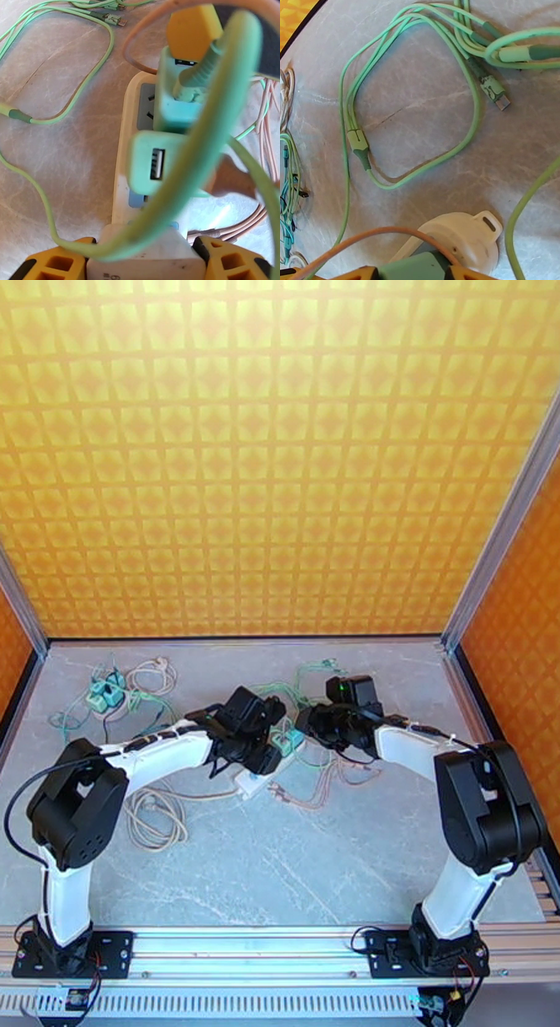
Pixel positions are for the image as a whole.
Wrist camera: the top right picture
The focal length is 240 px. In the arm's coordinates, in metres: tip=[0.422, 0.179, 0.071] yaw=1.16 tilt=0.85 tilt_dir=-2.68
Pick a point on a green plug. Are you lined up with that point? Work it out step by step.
Green plug: pixel (415, 275)
Going straight down, the gripper lands at: (461, 244)
Offset right in the image: about -0.004 m
Offset up in the image: about -0.006 m
Image right, in the arm's axes = (cos(yaw), sin(yaw)) = (cos(1.16), sin(1.16)) = (0.399, 0.917)
Image up, in the arm's axes = (-sin(yaw), cos(yaw)) = (-0.917, 0.399)
Move = offset right * image right + offset up * image up = -0.004 * (0.399, 0.917) + (-0.006) * (-0.917, 0.399) = (0.004, -0.006) m
Target = tip + move = (0.422, 0.179) + (0.004, -0.006) = (0.426, 0.173) m
Length of the move = sqrt(0.004^2 + (-0.006)^2) = 0.007 m
Lined up (within 0.02 m)? 0.007 < 0.02, so yes
